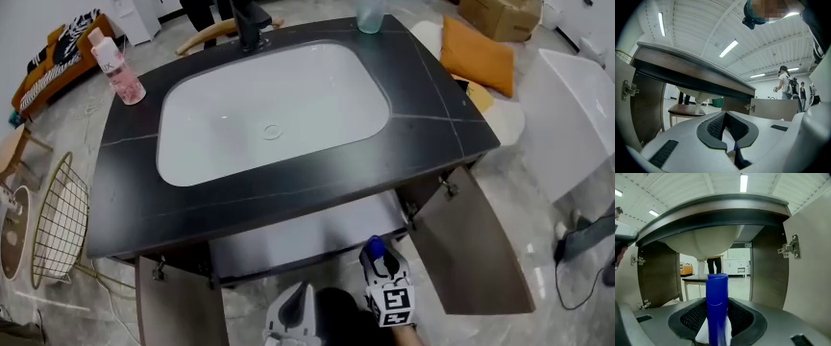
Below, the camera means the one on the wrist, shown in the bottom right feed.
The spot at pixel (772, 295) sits 24.6 cm from the camera.
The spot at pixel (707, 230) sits 24.0 cm from the camera.
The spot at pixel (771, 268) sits 27.5 cm from the camera.
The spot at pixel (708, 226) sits 19.4 cm from the camera.
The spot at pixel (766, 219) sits 17.0 cm from the camera.
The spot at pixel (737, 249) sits 308.9 cm from the camera.
